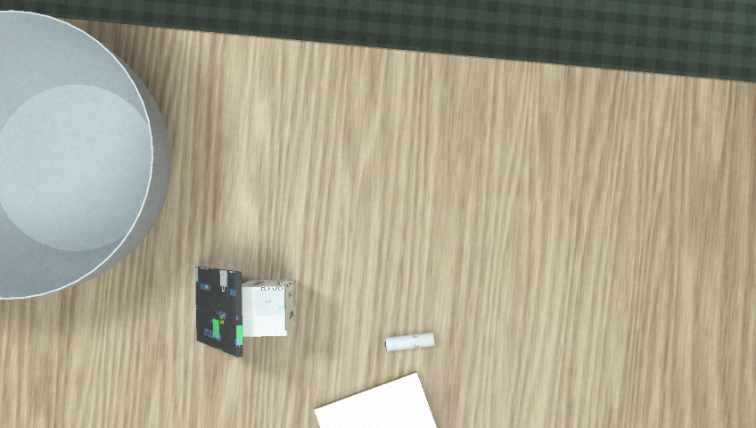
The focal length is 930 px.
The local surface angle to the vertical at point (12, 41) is 8°.
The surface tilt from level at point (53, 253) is 64°.
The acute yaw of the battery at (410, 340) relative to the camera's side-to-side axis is 7°.
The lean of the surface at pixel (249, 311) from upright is 90°.
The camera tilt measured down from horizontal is 89°.
